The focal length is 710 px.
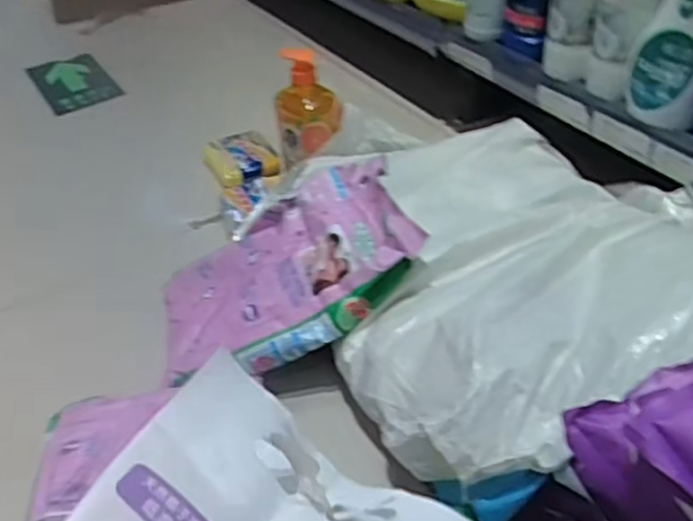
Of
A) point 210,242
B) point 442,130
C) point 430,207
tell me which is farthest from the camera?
point 442,130

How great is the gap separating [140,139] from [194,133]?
0.107 meters

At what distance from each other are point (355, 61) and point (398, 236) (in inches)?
32.21

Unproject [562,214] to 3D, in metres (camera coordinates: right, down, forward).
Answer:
(0.261, -0.056, 0.856)

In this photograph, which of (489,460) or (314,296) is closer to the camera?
(489,460)

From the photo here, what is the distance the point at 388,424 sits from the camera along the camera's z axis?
698 mm

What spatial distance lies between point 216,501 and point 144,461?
3.9 centimetres

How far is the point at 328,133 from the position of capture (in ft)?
3.225

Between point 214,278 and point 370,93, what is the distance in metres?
0.683

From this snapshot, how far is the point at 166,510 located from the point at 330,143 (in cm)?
73.5

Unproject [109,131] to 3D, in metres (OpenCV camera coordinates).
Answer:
(-0.465, -0.253, 1.392)

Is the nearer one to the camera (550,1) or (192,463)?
(192,463)

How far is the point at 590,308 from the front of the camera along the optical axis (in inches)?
26.70

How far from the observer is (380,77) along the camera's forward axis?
56.85 inches

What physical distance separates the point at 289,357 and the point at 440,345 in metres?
0.183

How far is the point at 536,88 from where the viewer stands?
3.327 ft

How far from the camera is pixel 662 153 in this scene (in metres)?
0.867

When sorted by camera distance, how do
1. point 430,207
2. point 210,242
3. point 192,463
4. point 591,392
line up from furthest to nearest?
point 210,242
point 430,207
point 591,392
point 192,463

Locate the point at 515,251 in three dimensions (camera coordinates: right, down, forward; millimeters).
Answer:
(189, -11, 790)

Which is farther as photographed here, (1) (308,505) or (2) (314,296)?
(2) (314,296)

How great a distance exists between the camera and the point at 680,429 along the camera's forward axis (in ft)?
1.480

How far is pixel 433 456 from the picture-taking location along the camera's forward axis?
0.615 meters

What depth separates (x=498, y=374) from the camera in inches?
24.87
